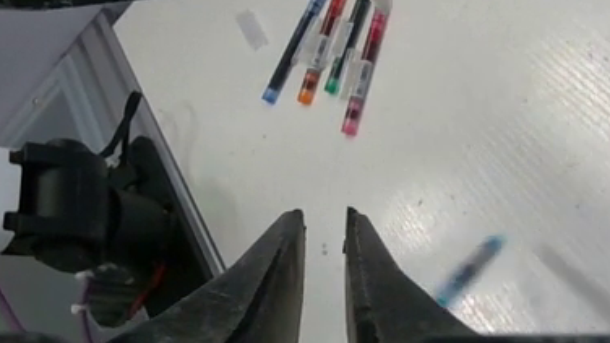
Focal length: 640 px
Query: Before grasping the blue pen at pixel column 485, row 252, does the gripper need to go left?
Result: no
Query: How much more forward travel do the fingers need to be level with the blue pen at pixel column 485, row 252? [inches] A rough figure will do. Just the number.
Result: 5
